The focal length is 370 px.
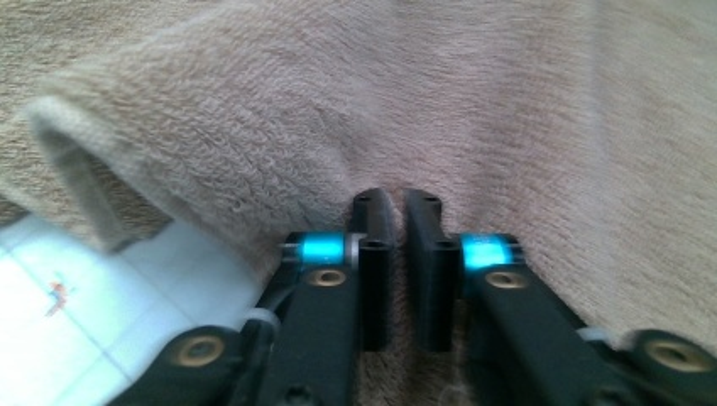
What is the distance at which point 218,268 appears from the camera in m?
0.091

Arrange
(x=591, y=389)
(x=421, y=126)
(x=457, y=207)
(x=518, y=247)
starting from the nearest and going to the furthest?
(x=591, y=389)
(x=518, y=247)
(x=457, y=207)
(x=421, y=126)

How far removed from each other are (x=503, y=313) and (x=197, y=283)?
82mm

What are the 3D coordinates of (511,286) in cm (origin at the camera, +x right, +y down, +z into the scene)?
(2.9, 1.6, 6.9)

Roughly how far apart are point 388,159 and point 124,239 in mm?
78

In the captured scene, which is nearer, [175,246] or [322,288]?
[322,288]

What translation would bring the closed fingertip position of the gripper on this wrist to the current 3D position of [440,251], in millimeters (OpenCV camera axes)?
(8, 3, -35)

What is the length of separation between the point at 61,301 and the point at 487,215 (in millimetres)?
124

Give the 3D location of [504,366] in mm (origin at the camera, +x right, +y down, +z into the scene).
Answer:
(24, 27, 60)

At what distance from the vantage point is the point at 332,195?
0.099 meters

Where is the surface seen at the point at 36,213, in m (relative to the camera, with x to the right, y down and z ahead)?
(-0.093, 0.003, 0.106)

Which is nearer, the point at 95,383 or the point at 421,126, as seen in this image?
the point at 95,383

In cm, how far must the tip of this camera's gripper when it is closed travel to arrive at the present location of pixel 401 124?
3.8

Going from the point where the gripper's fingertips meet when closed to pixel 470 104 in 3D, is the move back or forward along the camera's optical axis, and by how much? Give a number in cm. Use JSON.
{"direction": "forward", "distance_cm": 2.5}

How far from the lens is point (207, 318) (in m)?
0.093

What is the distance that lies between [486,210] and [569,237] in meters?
0.024

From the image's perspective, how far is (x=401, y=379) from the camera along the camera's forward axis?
8.4cm

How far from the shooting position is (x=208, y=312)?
3.78 inches

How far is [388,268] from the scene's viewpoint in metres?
0.079

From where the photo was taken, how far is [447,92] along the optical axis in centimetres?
14.1

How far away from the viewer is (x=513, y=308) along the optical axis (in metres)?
0.063

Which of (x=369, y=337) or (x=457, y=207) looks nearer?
(x=369, y=337)

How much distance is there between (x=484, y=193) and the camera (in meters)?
0.111

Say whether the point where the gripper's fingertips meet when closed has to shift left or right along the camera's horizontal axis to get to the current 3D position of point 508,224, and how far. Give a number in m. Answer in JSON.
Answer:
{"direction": "right", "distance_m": 0.033}

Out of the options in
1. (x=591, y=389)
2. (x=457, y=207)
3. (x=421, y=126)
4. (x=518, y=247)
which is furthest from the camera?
(x=421, y=126)

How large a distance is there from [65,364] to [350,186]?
89 mm
